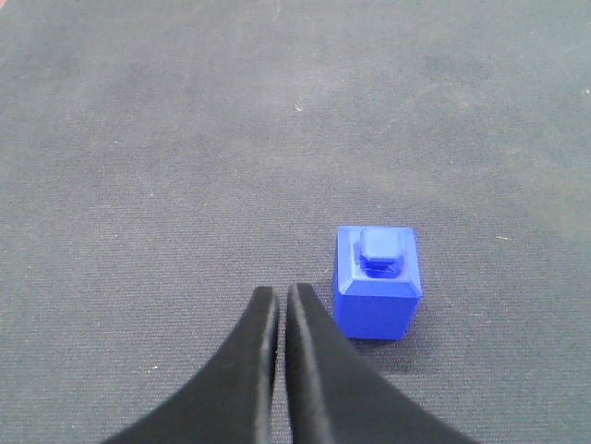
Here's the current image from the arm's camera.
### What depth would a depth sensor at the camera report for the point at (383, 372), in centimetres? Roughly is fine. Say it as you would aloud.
twenty-nine centimetres

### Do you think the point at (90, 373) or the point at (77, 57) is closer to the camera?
the point at (90, 373)

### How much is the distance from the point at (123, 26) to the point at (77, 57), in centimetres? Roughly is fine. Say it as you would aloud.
seven centimetres

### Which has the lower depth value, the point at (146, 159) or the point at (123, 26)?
the point at (146, 159)

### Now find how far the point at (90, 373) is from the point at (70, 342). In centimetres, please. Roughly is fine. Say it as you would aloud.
three centimetres

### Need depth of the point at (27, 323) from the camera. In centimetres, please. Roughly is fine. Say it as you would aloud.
thirty-two centimetres

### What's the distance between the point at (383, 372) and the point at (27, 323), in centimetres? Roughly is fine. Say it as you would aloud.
twenty-four centimetres

